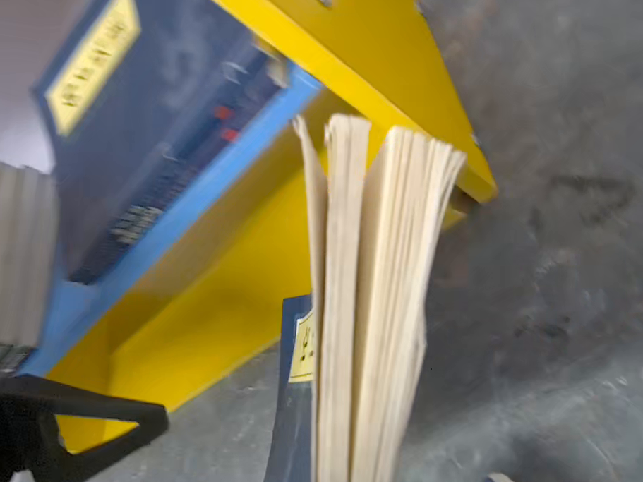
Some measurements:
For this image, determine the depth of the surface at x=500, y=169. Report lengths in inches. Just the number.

11.0

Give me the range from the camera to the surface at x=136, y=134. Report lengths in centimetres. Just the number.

23.9

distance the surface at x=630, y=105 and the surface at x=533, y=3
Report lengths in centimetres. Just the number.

9.7

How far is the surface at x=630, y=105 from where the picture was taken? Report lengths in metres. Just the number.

0.235

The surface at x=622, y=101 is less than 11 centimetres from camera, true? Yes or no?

No.

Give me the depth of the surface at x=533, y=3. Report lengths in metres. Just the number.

0.294

